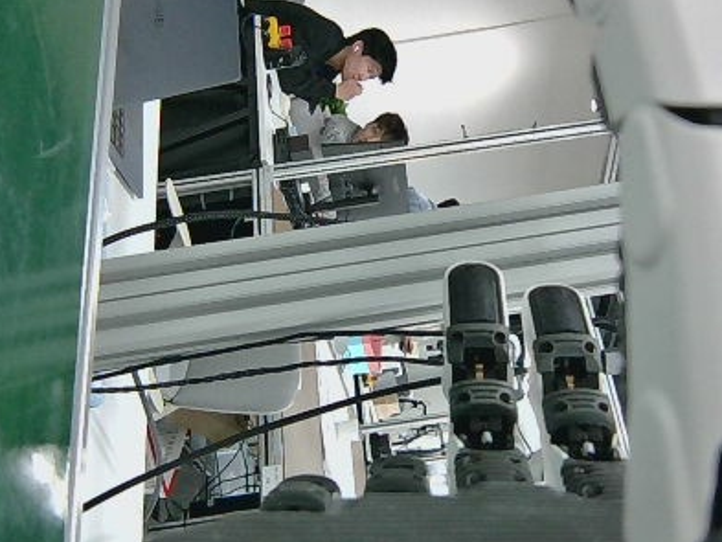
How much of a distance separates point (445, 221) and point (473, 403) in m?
0.290

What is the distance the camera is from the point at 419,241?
506 millimetres

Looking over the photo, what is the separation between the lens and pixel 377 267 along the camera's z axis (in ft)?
1.646

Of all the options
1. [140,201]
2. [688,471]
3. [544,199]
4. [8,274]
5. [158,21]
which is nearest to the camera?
[688,471]

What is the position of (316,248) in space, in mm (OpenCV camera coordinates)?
(-26, -13, 514)

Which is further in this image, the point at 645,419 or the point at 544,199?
the point at 544,199

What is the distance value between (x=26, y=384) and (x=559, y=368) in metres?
0.171

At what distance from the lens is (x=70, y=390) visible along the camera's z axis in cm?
32.0

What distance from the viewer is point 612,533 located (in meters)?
0.092

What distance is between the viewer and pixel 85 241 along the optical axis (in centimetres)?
35.6

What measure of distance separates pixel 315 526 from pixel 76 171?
0.293 metres

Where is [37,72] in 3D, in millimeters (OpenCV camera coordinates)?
(-123, -76, 330)

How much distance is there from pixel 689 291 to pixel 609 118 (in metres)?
0.025

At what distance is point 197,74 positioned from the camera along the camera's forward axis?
112.3 cm

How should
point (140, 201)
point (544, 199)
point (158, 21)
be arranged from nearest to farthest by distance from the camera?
point (544, 199), point (158, 21), point (140, 201)

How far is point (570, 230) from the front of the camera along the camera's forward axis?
1.629 feet

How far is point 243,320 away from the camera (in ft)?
1.645

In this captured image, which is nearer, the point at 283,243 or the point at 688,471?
the point at 688,471

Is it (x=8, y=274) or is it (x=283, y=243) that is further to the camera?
(x=283, y=243)

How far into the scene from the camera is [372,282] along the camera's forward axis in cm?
50.0

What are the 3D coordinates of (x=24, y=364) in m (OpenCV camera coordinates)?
(-0.110, 0.031, 0.286)

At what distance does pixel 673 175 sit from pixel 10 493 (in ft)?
0.784

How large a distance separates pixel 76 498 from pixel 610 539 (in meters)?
0.262
